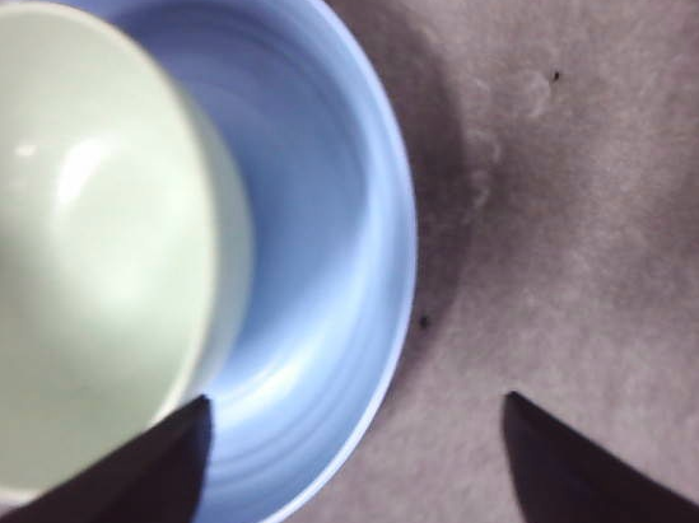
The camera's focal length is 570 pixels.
(1) The bowl at x=64, y=227 - right of the hand or not? Return a boolean.
Solution: False
(2) Tell me whether the jaws would still fall short of the bowl at x=64, y=227 once pushed 7 in along their axis. Return a boolean.
Solution: False
(3) by how far is the bowl at x=64, y=227 above or below the gripper axis in the wrist cam image
Answer in inches.
Solution: 0.3 up
